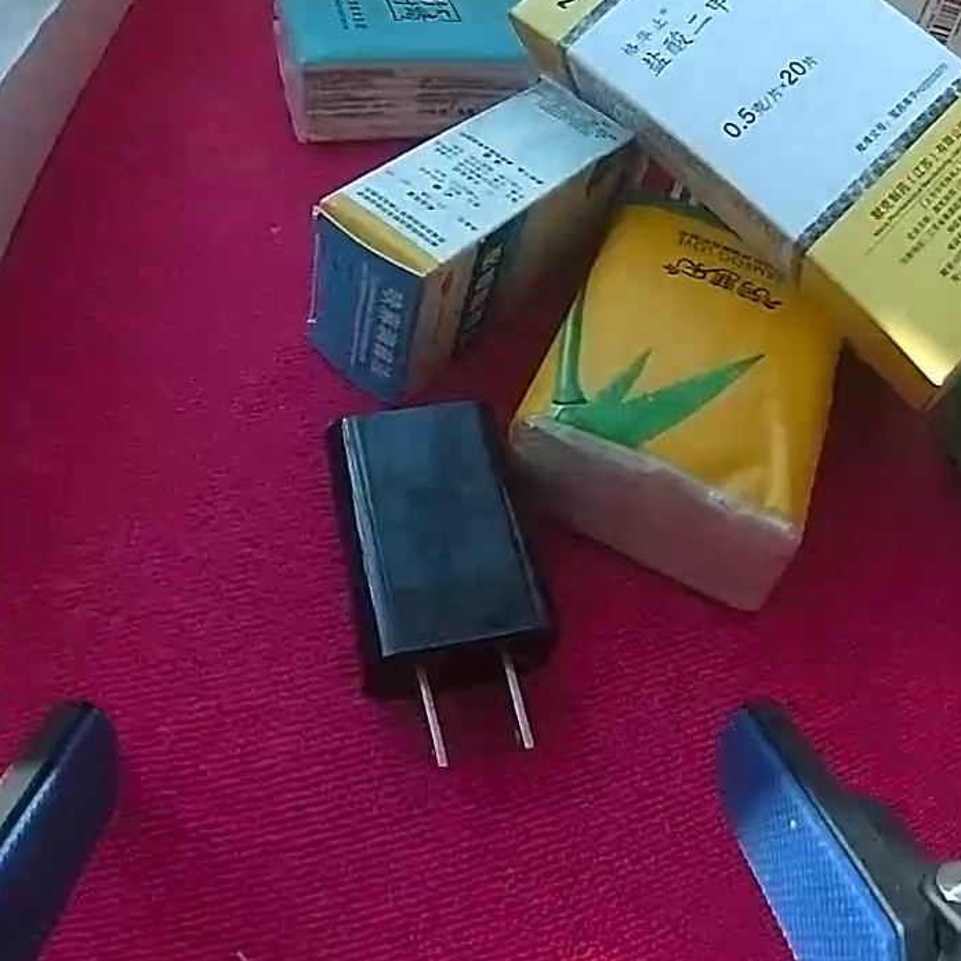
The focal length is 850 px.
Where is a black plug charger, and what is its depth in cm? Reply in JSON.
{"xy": [443, 547], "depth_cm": 12.6}
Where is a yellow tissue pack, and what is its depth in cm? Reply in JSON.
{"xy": [685, 402], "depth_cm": 13.4}
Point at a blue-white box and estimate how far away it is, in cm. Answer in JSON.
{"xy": [457, 229], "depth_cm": 13.9}
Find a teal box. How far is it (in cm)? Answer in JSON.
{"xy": [402, 50], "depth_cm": 18.7}
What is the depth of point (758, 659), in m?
0.141
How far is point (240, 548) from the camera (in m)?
0.143
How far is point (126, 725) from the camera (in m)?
0.124
